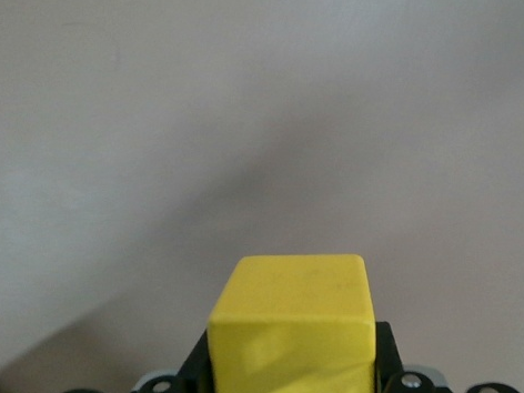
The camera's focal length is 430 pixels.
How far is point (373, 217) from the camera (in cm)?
42.6
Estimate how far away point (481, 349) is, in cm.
47.4
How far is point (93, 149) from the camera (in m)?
0.40
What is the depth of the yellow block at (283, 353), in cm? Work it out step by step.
Physical size ≈ 5.1 cm
Edge pixels: (210, 353), (374, 353)
Apparent size = 374 - 210 = 164 px
Depth = focal length * physical size / apparent size = 430 * 5.1 / 164 = 13.4 cm
